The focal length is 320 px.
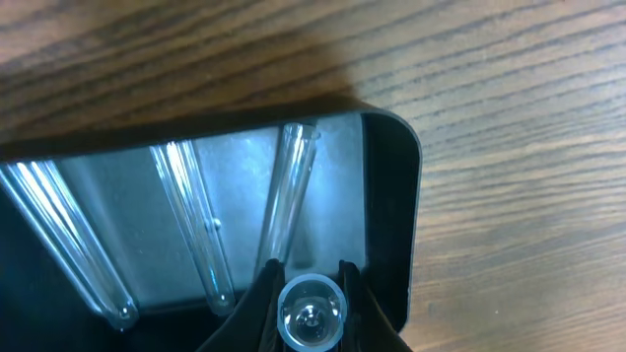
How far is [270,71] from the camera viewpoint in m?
0.135

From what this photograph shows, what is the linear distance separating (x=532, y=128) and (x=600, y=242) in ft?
0.389

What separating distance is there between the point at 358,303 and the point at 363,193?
98 millimetres

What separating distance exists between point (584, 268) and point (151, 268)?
29.0 cm

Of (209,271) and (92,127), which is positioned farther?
(209,271)

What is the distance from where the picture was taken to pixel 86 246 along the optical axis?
0.160m

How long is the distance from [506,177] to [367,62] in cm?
10.7

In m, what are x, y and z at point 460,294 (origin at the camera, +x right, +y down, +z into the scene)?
(0.104, 0.084, 0.225)

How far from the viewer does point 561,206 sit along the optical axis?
19.6cm

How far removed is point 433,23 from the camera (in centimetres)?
13.5

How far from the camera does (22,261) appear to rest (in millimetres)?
145

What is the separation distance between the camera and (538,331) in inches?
10.32

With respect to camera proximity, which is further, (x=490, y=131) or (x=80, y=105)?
(x=490, y=131)

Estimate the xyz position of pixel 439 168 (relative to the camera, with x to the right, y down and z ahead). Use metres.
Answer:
(0.067, -0.004, 0.171)

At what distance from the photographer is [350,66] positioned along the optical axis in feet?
0.455

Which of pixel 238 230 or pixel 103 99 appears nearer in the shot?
pixel 103 99

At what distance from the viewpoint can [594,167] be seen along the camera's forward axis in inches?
7.25

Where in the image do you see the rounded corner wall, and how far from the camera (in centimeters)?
[392,196], 14.2 centimeters
